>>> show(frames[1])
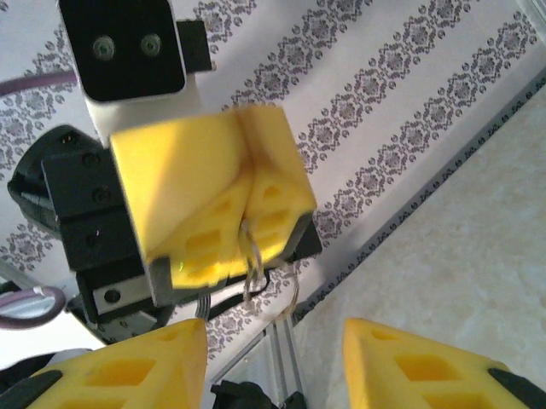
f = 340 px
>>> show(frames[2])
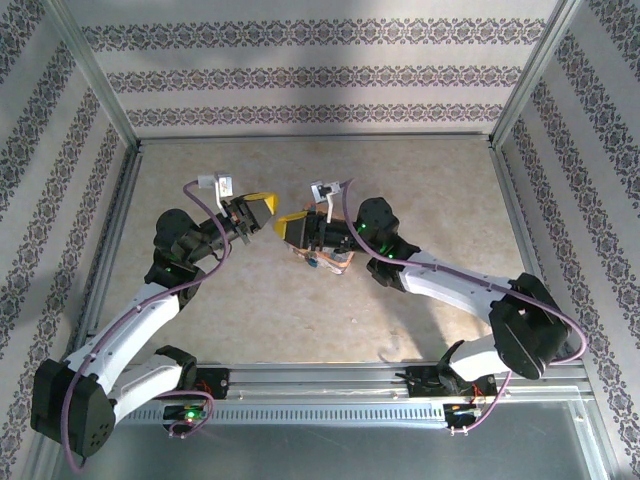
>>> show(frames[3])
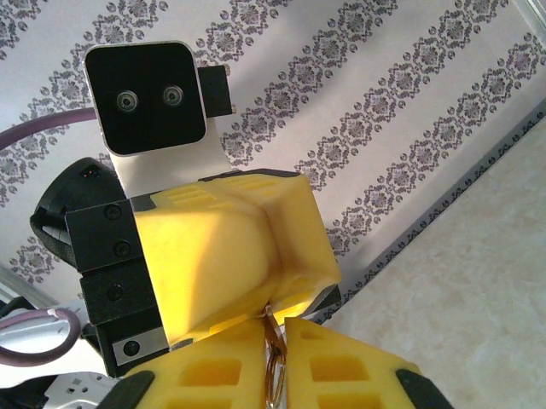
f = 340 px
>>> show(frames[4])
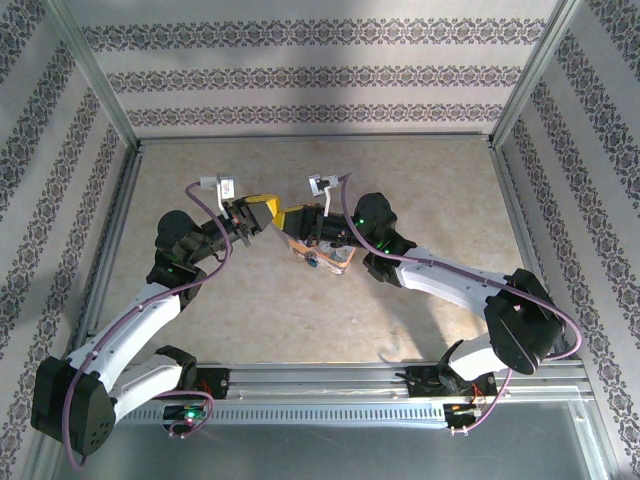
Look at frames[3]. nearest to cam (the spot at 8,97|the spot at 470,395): spot at 470,395
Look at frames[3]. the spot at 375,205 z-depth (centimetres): 65.9
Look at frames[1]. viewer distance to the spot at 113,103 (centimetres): 13.7
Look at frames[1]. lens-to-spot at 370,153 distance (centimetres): 64.3
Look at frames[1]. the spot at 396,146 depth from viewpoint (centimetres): 64.4
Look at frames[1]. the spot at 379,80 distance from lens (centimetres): 60.6
